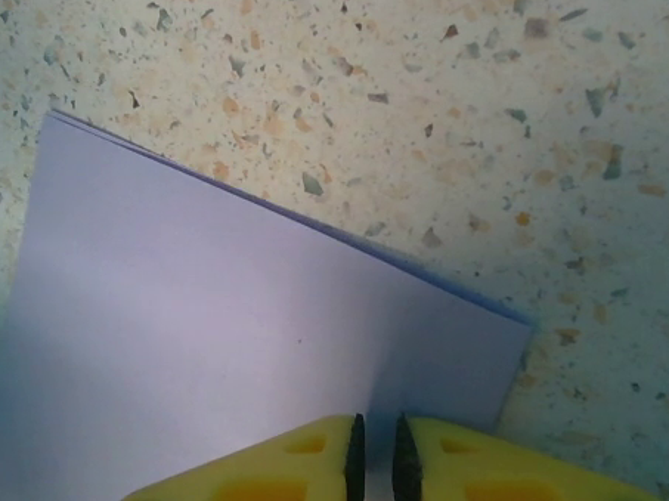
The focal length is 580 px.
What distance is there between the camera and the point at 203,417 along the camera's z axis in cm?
11.1

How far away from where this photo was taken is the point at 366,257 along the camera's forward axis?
0.091 m

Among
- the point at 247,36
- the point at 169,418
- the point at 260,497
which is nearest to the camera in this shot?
the point at 260,497

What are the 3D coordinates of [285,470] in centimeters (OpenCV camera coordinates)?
(-0.6, 2.7, 7.3)

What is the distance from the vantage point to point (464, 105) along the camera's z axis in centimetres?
8.1

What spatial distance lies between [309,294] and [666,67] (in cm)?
6.2

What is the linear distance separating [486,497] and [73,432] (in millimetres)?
93

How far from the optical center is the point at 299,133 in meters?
0.093

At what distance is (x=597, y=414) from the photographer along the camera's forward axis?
8.0cm

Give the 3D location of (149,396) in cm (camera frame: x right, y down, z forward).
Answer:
(-3.6, 2.8, 11.6)

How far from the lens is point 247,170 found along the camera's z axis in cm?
9.8

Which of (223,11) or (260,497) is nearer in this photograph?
(260,497)

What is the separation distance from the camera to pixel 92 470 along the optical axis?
127 millimetres

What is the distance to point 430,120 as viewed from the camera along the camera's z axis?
84mm

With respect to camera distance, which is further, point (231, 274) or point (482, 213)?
point (231, 274)

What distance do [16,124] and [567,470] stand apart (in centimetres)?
11.7

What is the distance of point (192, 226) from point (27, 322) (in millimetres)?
50

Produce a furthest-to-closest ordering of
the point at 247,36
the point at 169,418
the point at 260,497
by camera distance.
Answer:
1. the point at 169,418
2. the point at 247,36
3. the point at 260,497

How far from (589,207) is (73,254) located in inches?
3.79

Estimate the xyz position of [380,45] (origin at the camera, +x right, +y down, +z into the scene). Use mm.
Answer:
(7, -31, 85)

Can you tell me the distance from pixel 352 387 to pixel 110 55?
0.241 feet

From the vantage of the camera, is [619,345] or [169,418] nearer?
[619,345]

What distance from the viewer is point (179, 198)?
0.344 feet
